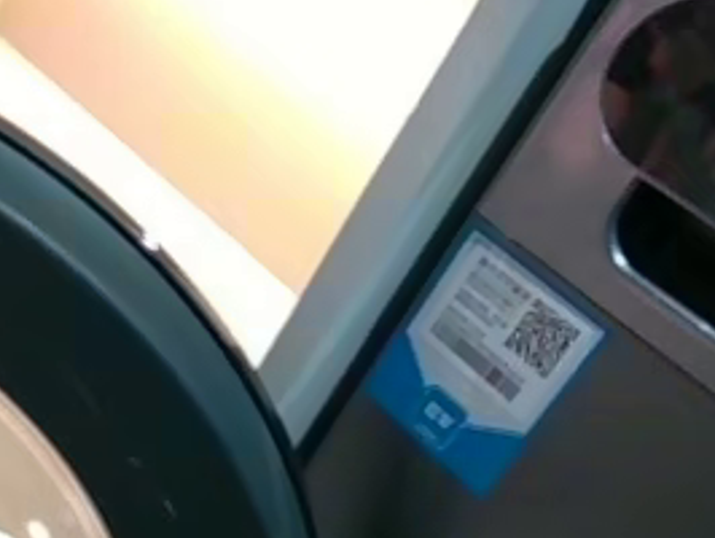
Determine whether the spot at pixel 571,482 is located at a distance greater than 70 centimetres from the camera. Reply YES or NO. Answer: NO
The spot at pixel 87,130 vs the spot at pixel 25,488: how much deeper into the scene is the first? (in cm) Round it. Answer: 74
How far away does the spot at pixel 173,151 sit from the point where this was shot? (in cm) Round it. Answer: 98
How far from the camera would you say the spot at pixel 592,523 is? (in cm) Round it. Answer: 35
